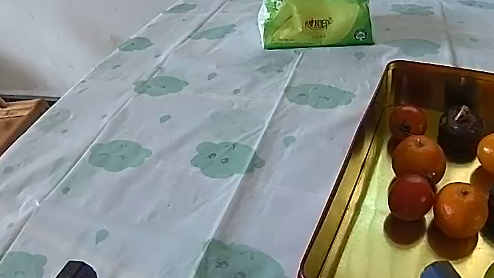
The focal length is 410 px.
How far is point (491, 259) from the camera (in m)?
0.230
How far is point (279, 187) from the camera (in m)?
0.312
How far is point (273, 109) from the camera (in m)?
0.395
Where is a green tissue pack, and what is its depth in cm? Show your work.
Location: (325, 11)
Opposite edges: (258, 15), (369, 10)
Apparent size = √((369 − 258)² + (15 − 10)²) = 111 px
Physical size ≈ 13.3 cm
Depth = focal length × physical size / apparent size = 410 × 13.3 / 111 = 49.1 cm
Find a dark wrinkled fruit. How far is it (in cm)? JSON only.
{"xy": [459, 126], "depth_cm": 30.4}
